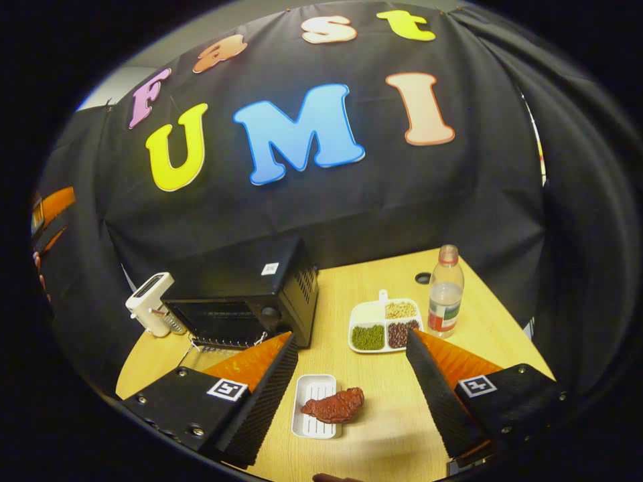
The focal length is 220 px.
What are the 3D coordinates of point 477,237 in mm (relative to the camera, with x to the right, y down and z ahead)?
(517, -15, 578)

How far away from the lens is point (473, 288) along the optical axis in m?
0.430

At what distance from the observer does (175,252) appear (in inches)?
27.45

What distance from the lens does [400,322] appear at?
40.2cm

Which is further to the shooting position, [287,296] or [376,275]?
[376,275]

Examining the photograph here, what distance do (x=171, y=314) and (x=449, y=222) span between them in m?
0.937

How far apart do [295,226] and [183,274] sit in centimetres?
37.6

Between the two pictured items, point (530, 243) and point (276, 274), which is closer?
point (276, 274)

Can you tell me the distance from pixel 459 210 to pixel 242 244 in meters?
0.712

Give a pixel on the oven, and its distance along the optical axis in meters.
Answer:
[246, 298], 0.353 meters

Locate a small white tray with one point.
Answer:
[313, 416]

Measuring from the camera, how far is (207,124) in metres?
0.514

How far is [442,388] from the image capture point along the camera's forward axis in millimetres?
62

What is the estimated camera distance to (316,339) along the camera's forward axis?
443 millimetres

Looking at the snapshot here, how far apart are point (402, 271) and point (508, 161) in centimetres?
56.1

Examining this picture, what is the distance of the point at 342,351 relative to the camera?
38.9cm

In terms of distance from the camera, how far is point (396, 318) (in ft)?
1.346

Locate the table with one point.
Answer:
[386,428]

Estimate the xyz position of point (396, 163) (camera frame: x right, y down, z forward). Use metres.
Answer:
(0.205, -0.251, 0.545)

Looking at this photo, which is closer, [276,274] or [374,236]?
[276,274]
